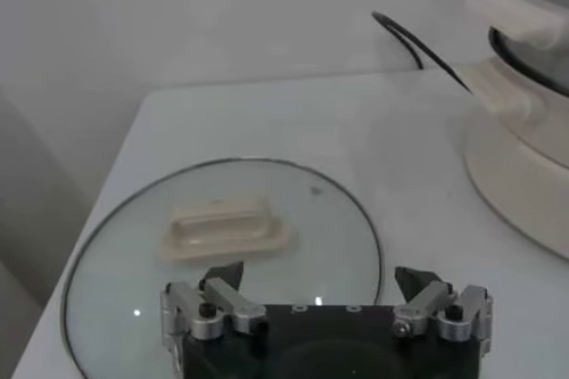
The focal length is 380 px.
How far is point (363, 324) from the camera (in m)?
0.150
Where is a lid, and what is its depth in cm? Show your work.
Position in the image: (322, 269)
Edge pixels: (63, 328), (358, 201)
Span in the image = √((358 - 63)² + (328 - 201)²) = 321 px
True span ≈ 28.2 cm
Depth = focal length × true span / span in the image = 380 × 28.2 / 321 = 33.4 cm
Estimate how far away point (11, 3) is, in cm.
49.4
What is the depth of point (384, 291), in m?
0.316
